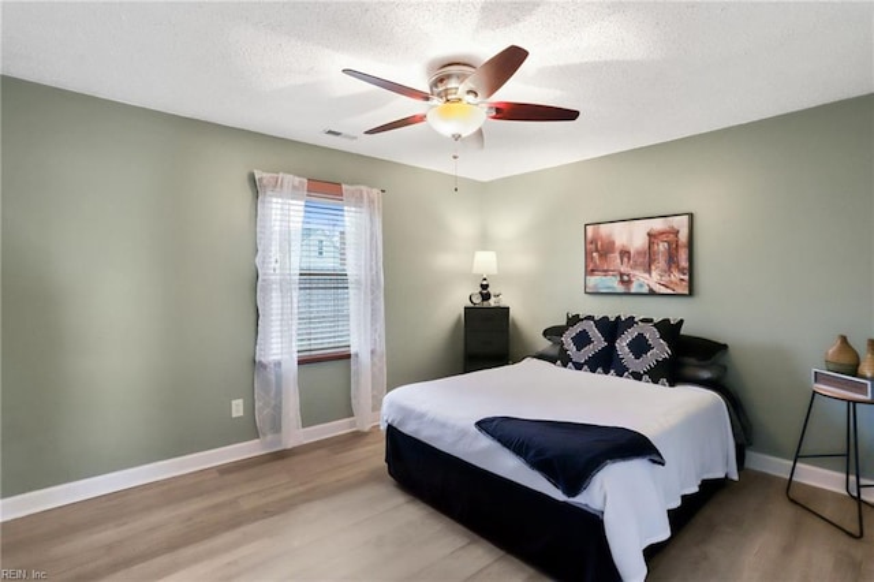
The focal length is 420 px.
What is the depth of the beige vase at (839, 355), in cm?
244.3
